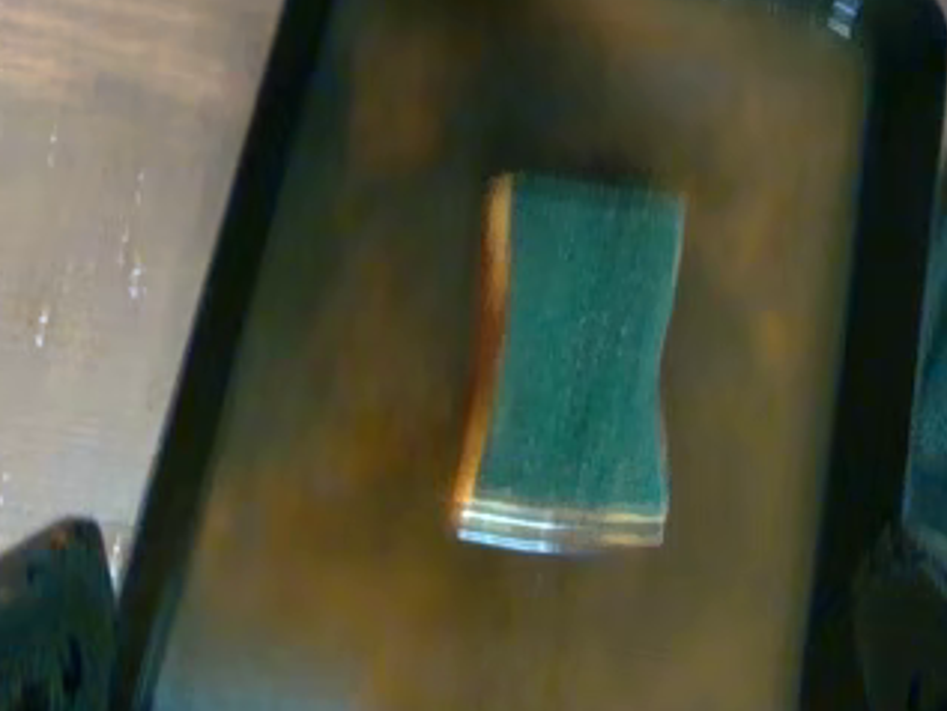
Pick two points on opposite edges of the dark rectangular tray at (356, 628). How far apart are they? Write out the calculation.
Real span ≈ 19.1 cm
Edge pixels: (205, 289), (911, 366)
Apparent span = √((911 - 205)² + (366 - 289)²) = 710 px
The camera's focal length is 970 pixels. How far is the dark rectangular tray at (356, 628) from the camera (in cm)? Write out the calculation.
Distance = focal length × real span / apparent span = 970 × 19.1 / 710 = 26.1 cm
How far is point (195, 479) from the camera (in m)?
0.26
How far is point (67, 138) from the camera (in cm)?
28.3
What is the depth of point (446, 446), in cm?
27.4
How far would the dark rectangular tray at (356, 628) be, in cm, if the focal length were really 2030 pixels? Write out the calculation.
Distance = focal length × real span / apparent span = 2030 × 19.1 / 710 = 54.6 cm
